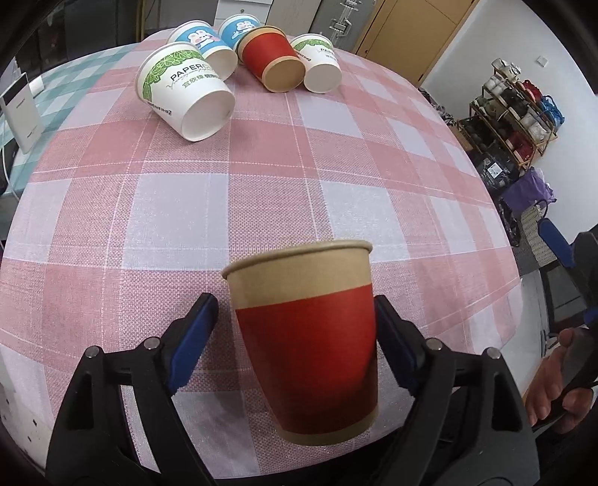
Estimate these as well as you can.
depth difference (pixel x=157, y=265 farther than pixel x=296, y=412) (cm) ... 5.5
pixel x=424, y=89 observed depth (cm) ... 212.1
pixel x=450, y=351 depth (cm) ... 6.3
